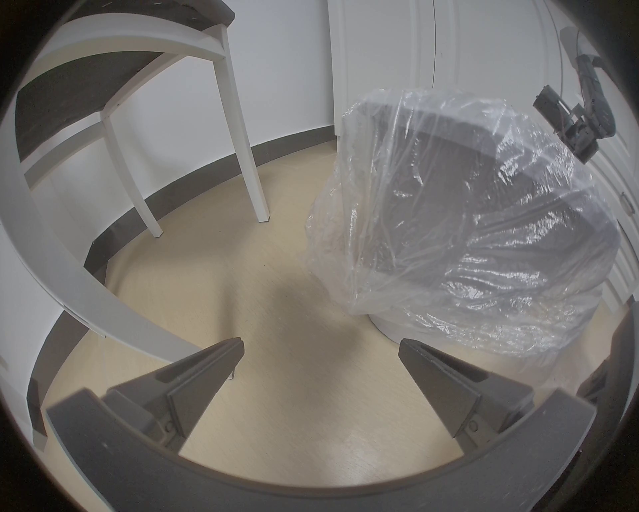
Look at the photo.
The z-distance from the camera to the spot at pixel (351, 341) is 21.7 centimeters.
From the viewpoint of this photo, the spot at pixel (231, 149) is 57.7 centimeters away.
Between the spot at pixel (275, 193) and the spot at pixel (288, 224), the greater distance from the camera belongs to the spot at pixel (275, 193).
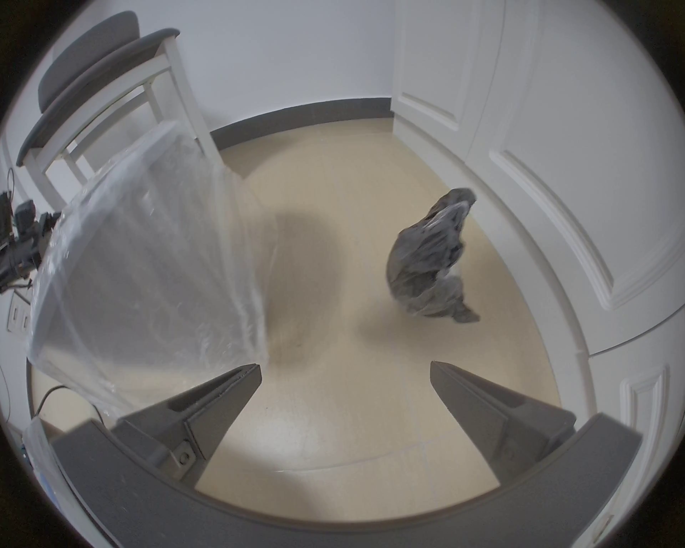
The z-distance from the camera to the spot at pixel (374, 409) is 19.6 centimeters.
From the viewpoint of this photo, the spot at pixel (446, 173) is 38.0 centimeters away.
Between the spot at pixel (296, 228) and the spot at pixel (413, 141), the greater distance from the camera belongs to the spot at pixel (413, 141).
